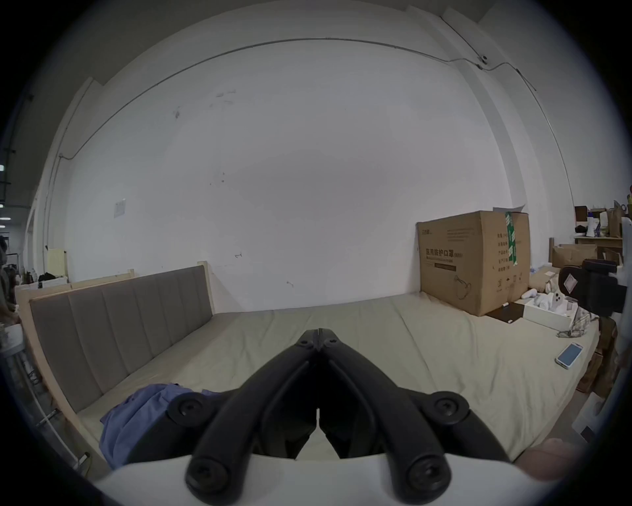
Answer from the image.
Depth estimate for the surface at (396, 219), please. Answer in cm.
Approx. 123 cm
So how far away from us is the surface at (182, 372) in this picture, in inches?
Approx. 19 in
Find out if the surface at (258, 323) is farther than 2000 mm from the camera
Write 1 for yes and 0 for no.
0
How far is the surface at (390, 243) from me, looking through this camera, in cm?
Approx. 123 cm
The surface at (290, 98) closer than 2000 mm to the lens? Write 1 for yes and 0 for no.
1
